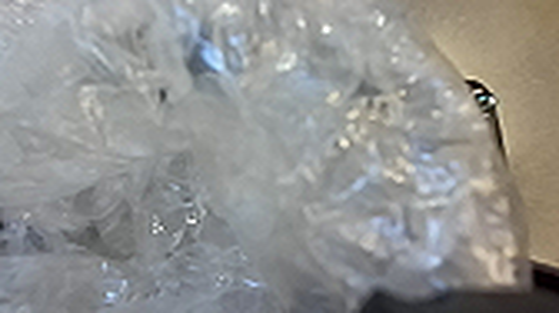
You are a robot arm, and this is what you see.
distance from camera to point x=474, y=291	7 cm
